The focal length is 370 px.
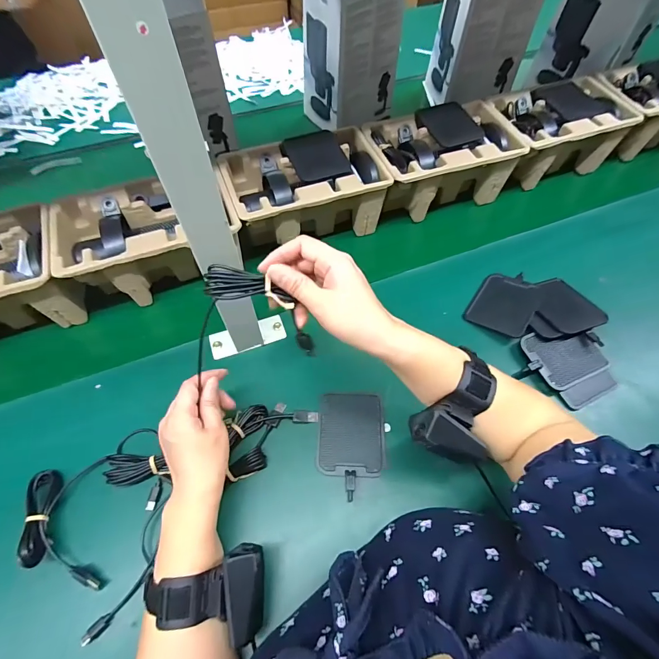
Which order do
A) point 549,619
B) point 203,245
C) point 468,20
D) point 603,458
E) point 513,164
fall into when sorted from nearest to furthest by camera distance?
point 549,619, point 603,458, point 203,245, point 513,164, point 468,20

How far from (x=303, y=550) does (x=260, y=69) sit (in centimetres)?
97.5

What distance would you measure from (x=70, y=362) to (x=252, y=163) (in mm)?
390

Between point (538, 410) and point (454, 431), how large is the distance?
8.8 centimetres

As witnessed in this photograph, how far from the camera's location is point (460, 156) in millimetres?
549

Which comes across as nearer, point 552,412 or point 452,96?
point 552,412

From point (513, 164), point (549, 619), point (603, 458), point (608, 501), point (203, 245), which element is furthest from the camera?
point (513, 164)

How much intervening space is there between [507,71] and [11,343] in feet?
3.256

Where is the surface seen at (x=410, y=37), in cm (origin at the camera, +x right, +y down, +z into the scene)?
(19.9, -72.2, 91.1)

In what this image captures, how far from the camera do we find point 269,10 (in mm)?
1620

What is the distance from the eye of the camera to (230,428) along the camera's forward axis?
1.388 ft

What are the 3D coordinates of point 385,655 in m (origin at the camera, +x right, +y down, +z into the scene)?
(0.029, 0.168, 0.190)

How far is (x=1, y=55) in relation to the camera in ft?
2.613

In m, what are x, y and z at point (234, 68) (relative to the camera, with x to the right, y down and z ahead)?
(-0.222, -0.608, 0.859)

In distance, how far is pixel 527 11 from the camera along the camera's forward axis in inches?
26.41

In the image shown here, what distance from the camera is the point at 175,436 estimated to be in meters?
0.339

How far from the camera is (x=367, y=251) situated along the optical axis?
64.7 cm

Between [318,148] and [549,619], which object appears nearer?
[549,619]

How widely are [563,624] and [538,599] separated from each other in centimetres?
1.6

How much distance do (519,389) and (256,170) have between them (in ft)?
1.530

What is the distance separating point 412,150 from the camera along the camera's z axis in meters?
0.566

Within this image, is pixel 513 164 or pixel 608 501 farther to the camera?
pixel 513 164

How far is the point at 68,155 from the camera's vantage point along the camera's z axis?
69.2cm
